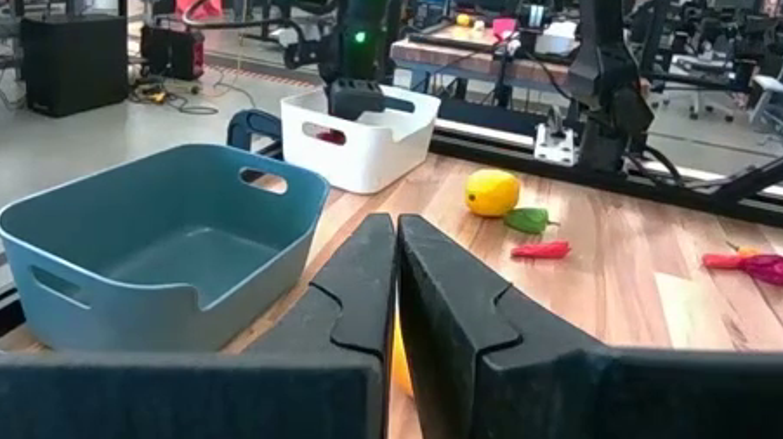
> vertically in the picture, does the teal bin at <157, 250> go down or up to reach the yellow lemon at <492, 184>?
up
> Which horizontal direction does the teal bin at <157, 250> take toward the yellow lemon in this image, right or left?
right
> Down or up: in the picture, where is the white bin at <361, 165> compared with the teal bin at <157, 250>?
up
